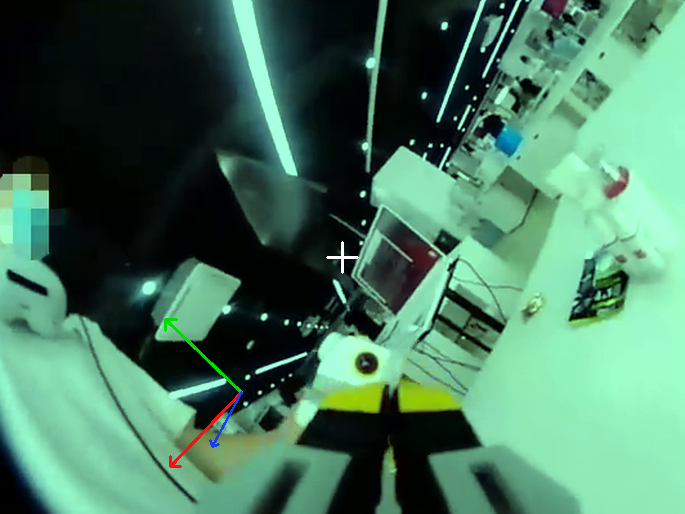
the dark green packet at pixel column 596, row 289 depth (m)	0.26
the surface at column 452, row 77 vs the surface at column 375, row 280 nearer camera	surface at column 375, row 280
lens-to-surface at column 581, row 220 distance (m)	0.42
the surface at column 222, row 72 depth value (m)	1.52
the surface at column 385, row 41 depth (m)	2.51
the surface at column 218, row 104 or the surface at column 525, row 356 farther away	surface at column 218, row 104
